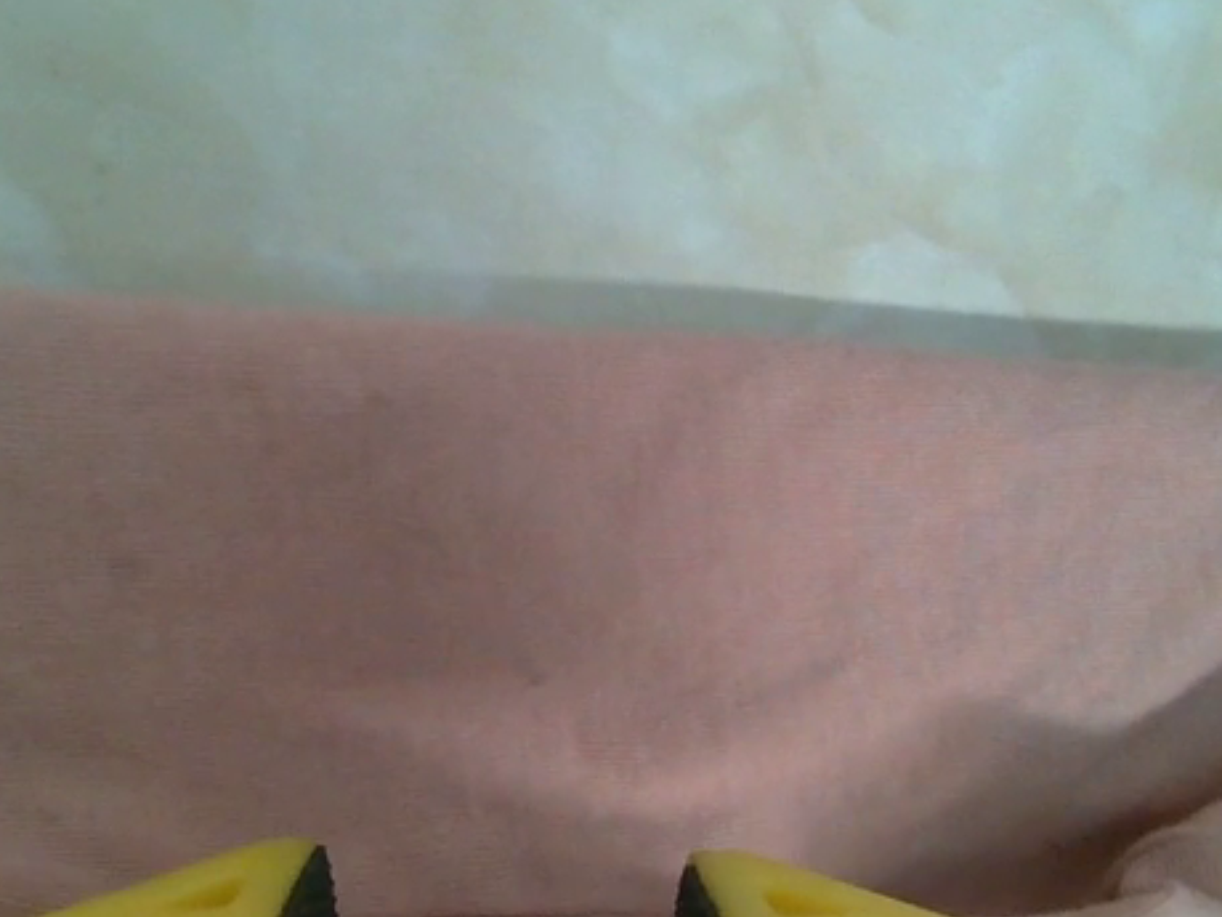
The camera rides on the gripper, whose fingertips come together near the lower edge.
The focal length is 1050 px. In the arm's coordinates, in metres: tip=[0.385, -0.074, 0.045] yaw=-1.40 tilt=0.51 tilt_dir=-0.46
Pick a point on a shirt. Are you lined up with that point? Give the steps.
Shirt: at (540, 588)
Going straight down, the gripper lands at: (422, 796)
Error right in the picture ~ 0.014 m
Error up in the picture ~ 0.025 m
Picture right, in the arm's axes = (cos(yaw), sin(yaw)) = (cos(-1.40), sin(-1.40)) = (0.170, -0.985)
Picture up, in the arm's axes = (-sin(yaw), cos(yaw)) = (0.985, 0.170)
Move = error right * picture right + error up * picture up = 0.014 * (0.170, -0.985) + 0.025 * (0.985, 0.170) = (0.027, -0.010) m
New position = tip + move = (0.385, -0.074) + (0.027, -0.010) = (0.412, -0.084) m
Length of the move = sqrt(0.027**2 + (-0.010)**2) = 0.029 m
Lined up (within 0.02 m)? 0.029 >= 0.02, so no
